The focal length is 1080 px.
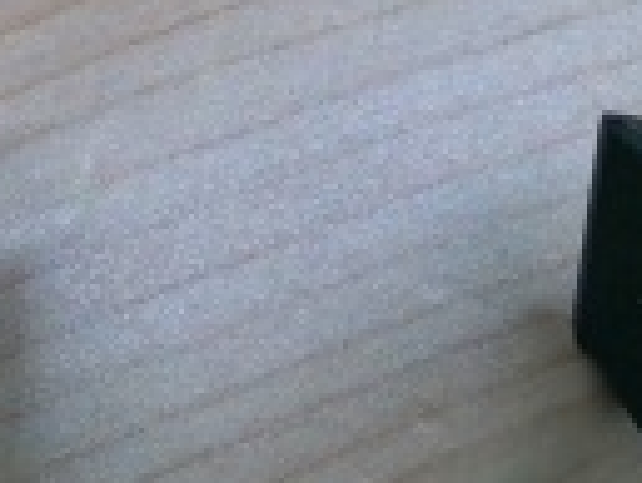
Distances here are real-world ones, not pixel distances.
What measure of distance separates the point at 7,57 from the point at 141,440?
0.05 m

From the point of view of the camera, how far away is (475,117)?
0.12 m

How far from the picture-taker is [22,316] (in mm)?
105

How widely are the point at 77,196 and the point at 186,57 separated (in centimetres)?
2.1

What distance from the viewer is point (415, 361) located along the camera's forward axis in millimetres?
109

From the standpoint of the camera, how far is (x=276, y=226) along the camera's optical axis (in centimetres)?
11.2

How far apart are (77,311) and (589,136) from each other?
0.06 metres

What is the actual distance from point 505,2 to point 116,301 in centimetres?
5.8

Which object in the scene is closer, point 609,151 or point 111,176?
point 609,151

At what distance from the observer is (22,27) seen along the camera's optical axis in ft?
0.39

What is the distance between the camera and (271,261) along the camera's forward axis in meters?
0.11

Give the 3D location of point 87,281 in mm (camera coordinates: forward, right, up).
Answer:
(107, -24, -4)

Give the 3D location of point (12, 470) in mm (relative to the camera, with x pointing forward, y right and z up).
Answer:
(99, -29, -21)

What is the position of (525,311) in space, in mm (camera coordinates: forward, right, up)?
(112, 20, -7)

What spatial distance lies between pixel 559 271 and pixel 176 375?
40 millimetres

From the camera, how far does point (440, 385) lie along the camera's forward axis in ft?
0.35

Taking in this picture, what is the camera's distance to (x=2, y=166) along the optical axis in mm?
111

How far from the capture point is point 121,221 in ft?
0.36

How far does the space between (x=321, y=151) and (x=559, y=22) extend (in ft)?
0.11
